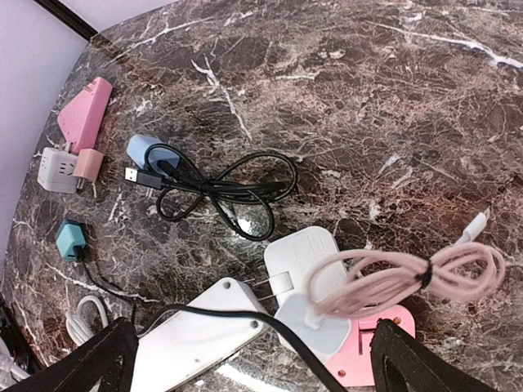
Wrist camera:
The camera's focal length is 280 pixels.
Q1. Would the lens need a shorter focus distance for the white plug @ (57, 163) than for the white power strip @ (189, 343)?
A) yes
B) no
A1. B

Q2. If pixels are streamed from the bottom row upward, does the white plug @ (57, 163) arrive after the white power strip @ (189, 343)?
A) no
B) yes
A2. B

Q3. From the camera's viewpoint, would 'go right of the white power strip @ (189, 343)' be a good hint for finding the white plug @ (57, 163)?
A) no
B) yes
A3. A

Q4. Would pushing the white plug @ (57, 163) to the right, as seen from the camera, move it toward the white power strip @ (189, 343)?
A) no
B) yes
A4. B

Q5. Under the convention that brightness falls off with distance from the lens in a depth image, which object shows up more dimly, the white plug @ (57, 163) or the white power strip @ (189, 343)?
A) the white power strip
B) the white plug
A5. B

